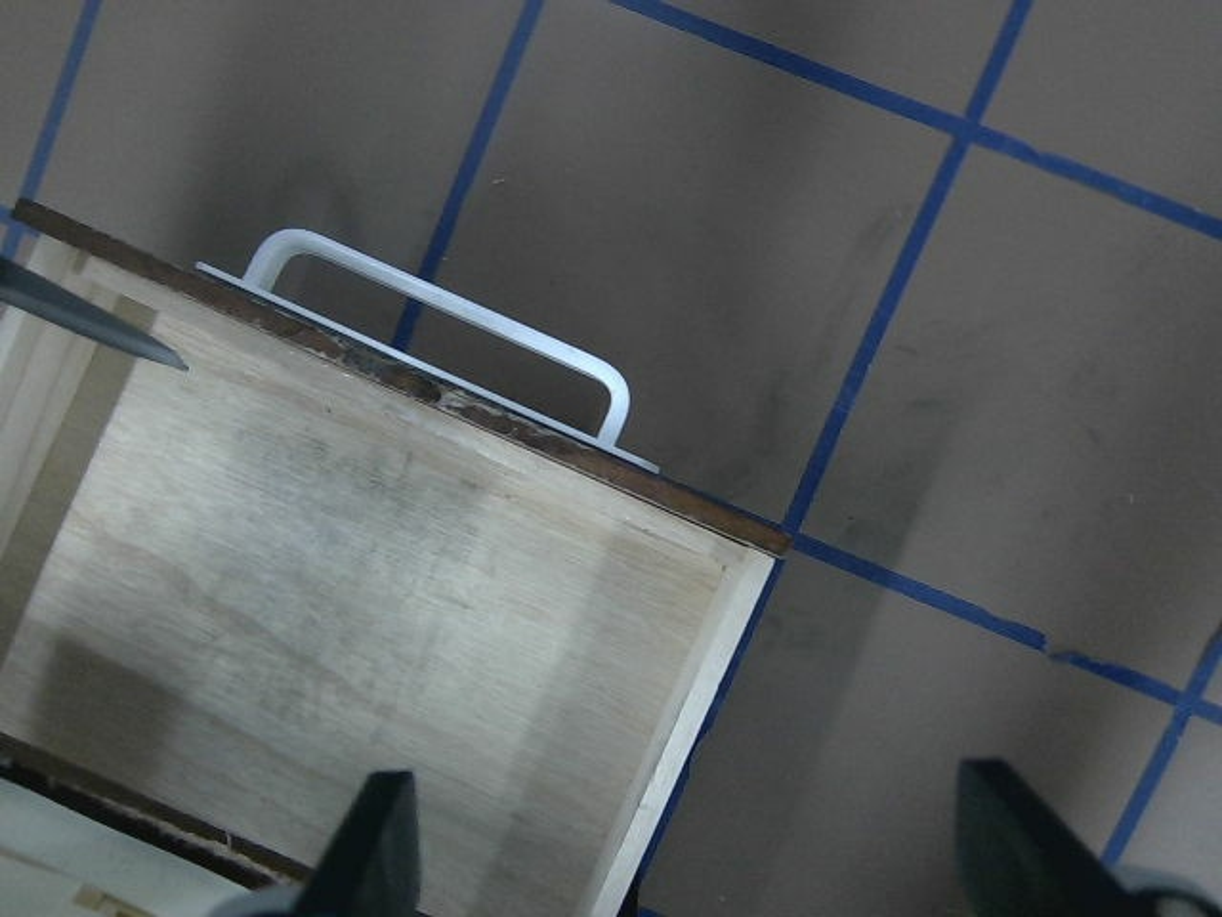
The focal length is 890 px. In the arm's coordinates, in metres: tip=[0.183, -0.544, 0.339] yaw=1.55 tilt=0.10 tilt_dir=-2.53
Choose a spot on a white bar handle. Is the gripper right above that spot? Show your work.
White bar handle: at (287, 243)
Going straight down, the gripper lands at: (679, 582)
Gap right in the picture ≈ -0.155 m
Gap up in the picture ≈ 0.145 m
Picture right, in the arm's axes = (cos(yaw), sin(yaw)) = (cos(1.55), sin(1.55)) = (0.021, 1.000)
Picture up, in the arm's axes = (-sin(yaw), cos(yaw)) = (-1.000, 0.021)
Move = gap right × picture right + gap up × picture up = -0.155 × (0.021, 1.000) + 0.145 × (-1.000, 0.021) = (-0.148, -0.152) m
Goal = tip + move = (0.183, -0.544) + (-0.148, -0.152) = (0.035, -0.696) m
Length of the move = √((-0.148)² + (-0.152)²) = 0.212 m
Lined up (within 0.02 m)? 0.212 ≥ 0.02, so no
